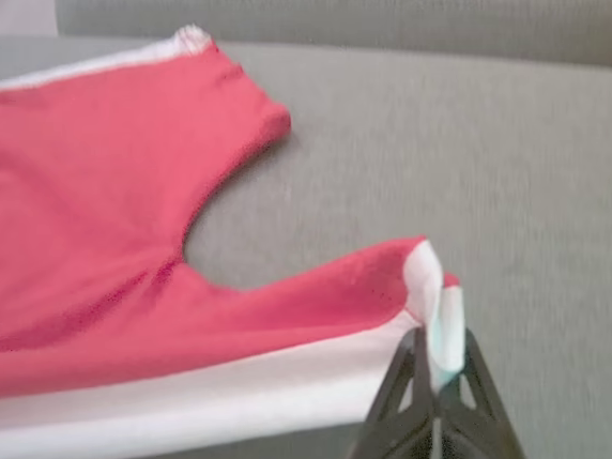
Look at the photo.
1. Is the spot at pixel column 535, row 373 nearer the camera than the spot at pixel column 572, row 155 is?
yes
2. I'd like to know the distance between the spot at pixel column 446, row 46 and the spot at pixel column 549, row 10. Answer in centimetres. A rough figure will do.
10 centimeters
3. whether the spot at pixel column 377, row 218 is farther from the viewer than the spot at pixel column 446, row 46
no
